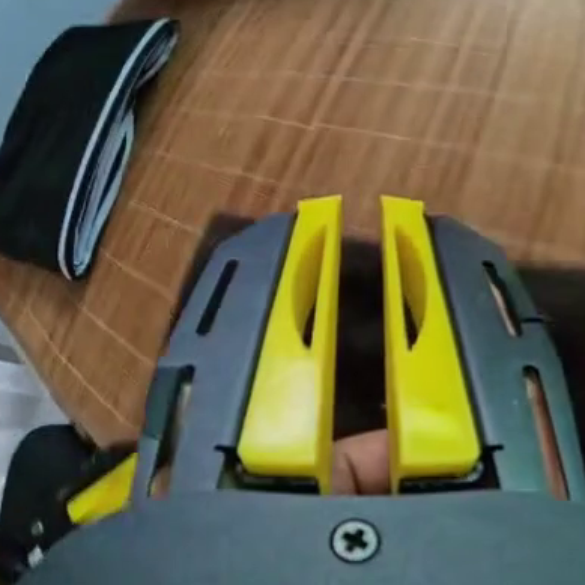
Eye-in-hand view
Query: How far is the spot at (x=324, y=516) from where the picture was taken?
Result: About 53mm
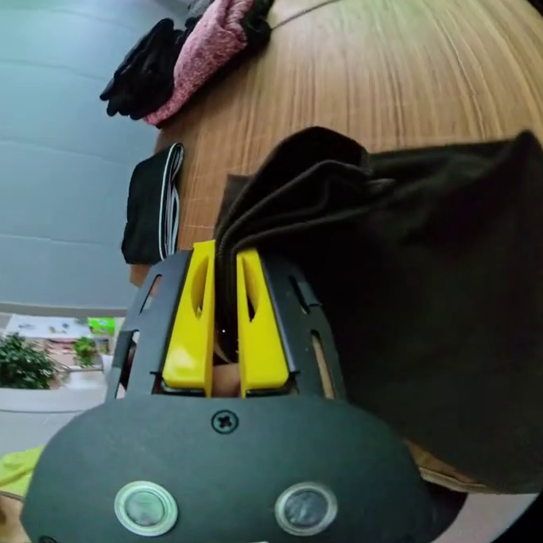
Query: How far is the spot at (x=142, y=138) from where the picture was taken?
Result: About 1282mm
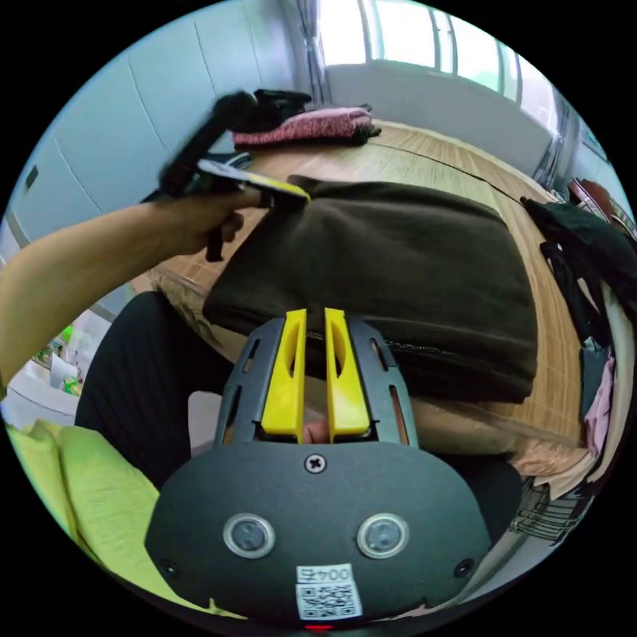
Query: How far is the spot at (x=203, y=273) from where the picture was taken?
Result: About 302mm
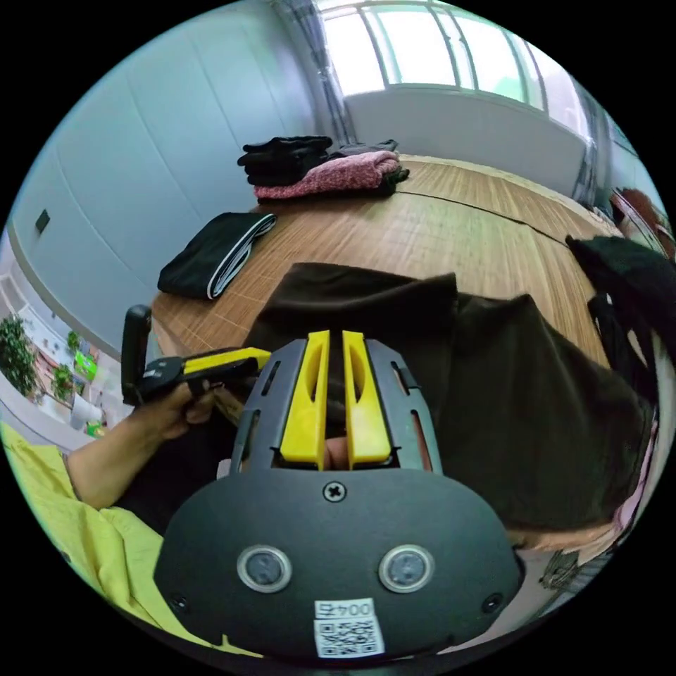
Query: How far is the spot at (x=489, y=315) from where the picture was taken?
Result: About 261mm
